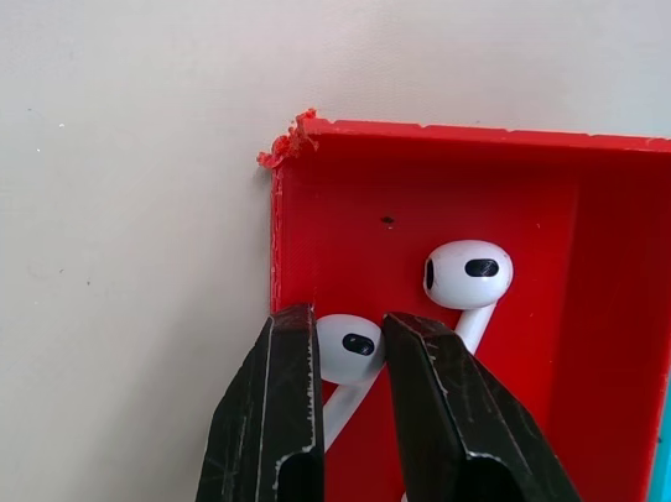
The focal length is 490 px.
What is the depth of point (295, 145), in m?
0.086
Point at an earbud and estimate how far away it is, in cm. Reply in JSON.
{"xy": [468, 275], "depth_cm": 10.3}
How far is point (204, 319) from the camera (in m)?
0.107
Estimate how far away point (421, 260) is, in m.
0.109
